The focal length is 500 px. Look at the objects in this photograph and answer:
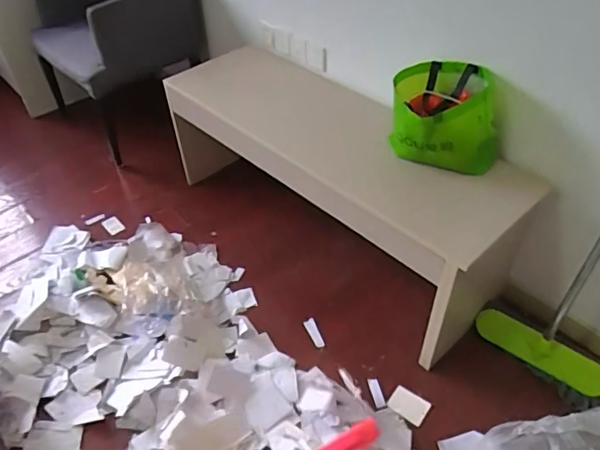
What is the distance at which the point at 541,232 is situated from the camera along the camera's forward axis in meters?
1.408

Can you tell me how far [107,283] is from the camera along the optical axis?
5.645 feet

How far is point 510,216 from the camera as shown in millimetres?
1213

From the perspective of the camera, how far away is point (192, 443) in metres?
1.323

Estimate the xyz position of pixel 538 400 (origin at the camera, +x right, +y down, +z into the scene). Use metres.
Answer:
(0.672, 0.495, 1.409)

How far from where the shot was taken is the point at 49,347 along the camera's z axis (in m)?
1.567

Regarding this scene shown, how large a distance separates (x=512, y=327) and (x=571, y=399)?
0.235m

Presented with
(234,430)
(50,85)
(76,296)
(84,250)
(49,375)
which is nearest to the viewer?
(234,430)

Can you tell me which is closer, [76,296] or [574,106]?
[574,106]

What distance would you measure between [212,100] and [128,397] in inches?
40.45

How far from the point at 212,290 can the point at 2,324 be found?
2.255 ft

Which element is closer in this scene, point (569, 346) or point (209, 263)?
point (569, 346)

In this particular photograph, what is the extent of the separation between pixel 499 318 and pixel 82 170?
6.046ft

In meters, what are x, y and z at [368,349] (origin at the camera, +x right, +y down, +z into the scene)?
(0.205, 0.374, 1.496)

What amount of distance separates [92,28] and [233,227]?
1042mm

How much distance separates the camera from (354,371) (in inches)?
59.37

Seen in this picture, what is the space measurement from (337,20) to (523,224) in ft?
3.291

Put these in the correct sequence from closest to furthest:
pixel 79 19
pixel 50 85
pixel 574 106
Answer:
pixel 574 106
pixel 79 19
pixel 50 85

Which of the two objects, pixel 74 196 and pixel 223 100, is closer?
pixel 223 100

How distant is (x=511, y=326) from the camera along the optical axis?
1451 millimetres

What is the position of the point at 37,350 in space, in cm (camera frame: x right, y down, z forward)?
(-81.9, 39.2, 155.8)

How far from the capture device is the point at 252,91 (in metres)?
1.754

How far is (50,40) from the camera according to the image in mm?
2284
